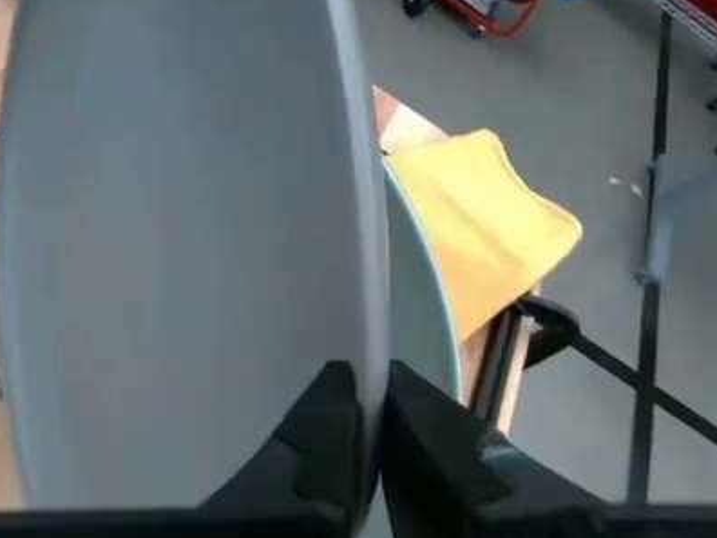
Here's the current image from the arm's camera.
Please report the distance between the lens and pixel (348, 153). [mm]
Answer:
roughly 97 mm
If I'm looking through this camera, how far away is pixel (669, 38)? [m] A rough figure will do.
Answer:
roughly 3.07 m
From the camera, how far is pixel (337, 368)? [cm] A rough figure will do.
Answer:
roughly 10 cm
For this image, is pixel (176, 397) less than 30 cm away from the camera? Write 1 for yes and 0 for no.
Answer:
1
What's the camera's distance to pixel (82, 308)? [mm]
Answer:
roughly 178 mm
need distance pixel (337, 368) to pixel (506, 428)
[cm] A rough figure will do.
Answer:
roughly 45 cm
